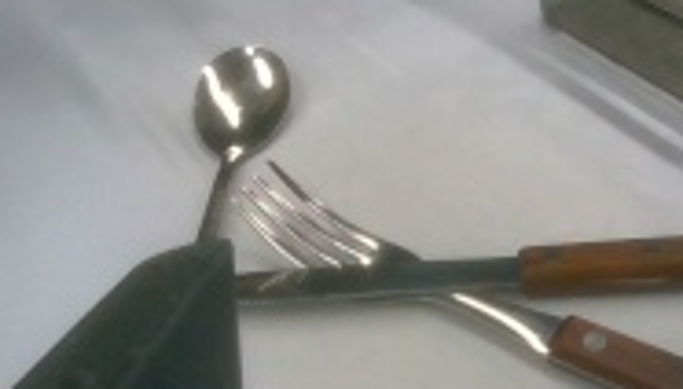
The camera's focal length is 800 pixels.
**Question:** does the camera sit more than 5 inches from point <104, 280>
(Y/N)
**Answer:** Y

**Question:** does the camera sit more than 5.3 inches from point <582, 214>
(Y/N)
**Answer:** Y

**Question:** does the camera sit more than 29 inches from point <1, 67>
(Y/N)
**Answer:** N

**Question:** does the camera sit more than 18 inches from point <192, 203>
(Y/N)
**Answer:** N

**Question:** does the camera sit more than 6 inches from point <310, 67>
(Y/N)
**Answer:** Y

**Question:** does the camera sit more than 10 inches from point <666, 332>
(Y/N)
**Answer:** N

